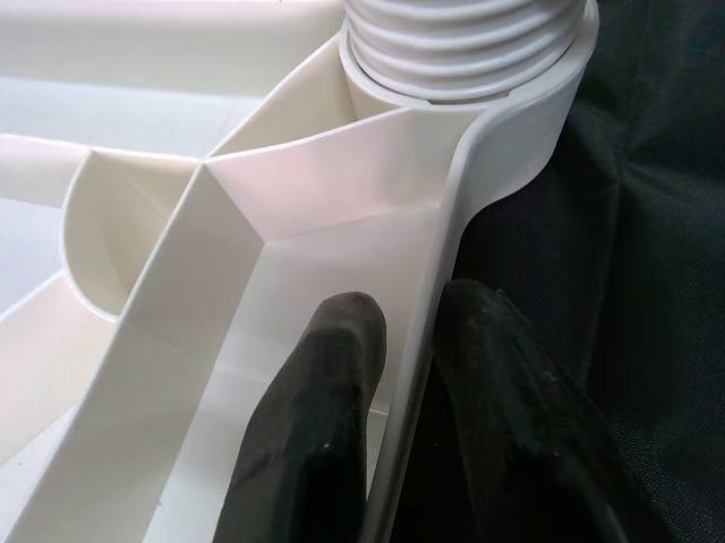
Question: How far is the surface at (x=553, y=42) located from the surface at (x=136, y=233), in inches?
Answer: 4.9

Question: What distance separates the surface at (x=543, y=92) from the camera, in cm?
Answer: 9.7

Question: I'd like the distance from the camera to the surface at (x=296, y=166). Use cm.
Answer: 12.3

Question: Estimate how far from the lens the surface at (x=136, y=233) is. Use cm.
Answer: 14.1

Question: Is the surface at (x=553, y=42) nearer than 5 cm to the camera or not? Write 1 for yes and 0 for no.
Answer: 0

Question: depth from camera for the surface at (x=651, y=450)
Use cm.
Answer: 9.5

